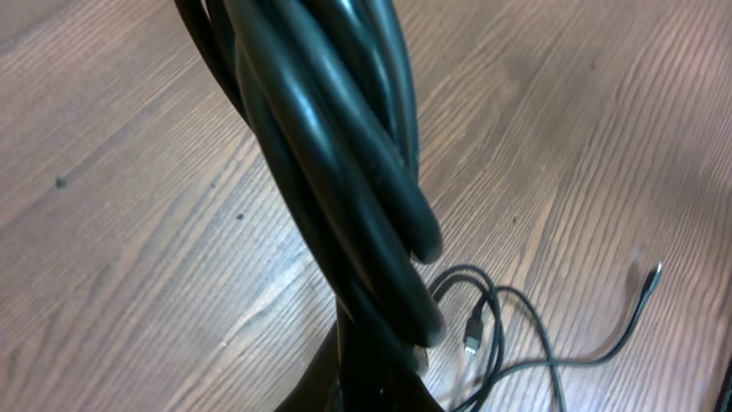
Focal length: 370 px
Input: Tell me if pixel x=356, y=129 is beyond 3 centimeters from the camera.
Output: yep
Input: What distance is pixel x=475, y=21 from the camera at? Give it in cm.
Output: around 44.5 centimeters
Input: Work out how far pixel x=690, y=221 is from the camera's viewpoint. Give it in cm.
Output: around 37.9 centimeters
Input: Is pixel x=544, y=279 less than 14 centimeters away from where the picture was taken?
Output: nope
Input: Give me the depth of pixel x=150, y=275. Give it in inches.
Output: around 12.3 inches
